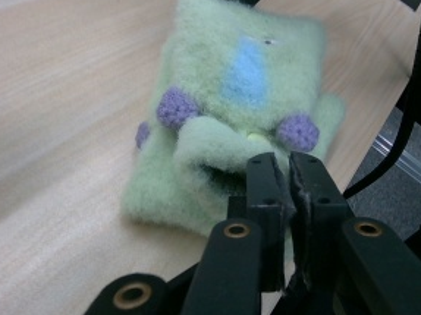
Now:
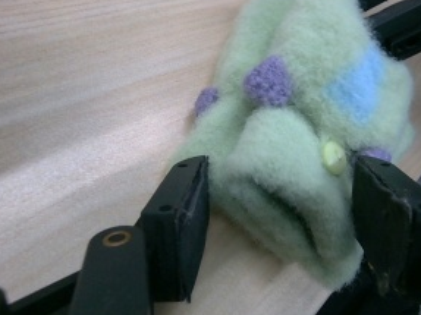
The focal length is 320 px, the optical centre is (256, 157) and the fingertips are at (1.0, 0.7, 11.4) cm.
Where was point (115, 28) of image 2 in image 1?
[54, 91]
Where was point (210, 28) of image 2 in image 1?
[141, 67]
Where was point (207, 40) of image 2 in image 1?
[140, 78]
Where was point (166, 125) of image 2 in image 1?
[114, 161]
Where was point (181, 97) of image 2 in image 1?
[123, 134]
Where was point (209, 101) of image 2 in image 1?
[145, 134]
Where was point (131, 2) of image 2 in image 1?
[64, 65]
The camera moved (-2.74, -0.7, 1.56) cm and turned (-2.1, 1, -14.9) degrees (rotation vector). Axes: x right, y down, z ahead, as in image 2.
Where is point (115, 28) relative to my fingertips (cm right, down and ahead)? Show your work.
Match in image 1: (54, 91)
Lens distortion: small
Corrected for the turn = (54, 91) rotated by (2.1, -1, 14.9) degrees = (70, 26)
Parallax in x = 70 - 115 = -45 px
Pixels from centre = 70 - 256 = -186 px
Depth = (focal length * move right - pixels from centre * move ahead) / parallax = (320 * (-2.74) - (-186) * 1.56) / (-45) = (-876.8 - (-290.16)) / (-45) = -586.64 / (-45) = 13.0 cm
Right of the camera = (x - centre x) * depth / focal length = (115 - 256) * 13.0 / 320 = -5.7 cm
Down from the camera = (y - centre y) * depth / focal length = (28 - 157) * 13.0 / 320 = -5.2 cm
From the fingertips = (right, down, depth) - fingertips = (-5.7, -5.2, 13.0) - (1.0, 0.7, 11.4) = (-6.7, -5.9, 1.6) cm
Between the fingers? no
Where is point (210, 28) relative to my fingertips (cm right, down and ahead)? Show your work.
Match in image 1: (141, 67)
Lens distortion: small
Corrected for the turn = (141, 67) rotated by (2.1, -1, 14.9) degrees = (162, 26)
Parallax in x = 162 - 210 = -48 px
Pixels from centre = 162 - 256 = -94 px
Depth = (focal length * move right - pixels from centre * move ahead) / parallax = (320 * (-2.74) - (-94) * 1.56) / (-48) = (-876.8 - (-146.64)) / (-48) = -730.16 / (-48) = 15.2 cm
Right of the camera = (x - centre x) * depth / focal length = (210 - 256) * 15.2 / 320 = -2.2 cm
Down from the camera = (y - centre y) * depth / focal length = (28 - 157) * 15.2 / 320 = -6.1 cm
From the fingertips = (right, down, depth) - fingertips = (-2.2, -6.1, 15.2) - (1.0, 0.7, 11.4) = (-3.2, -6.8, 3.8) cm
Between the fingers? no
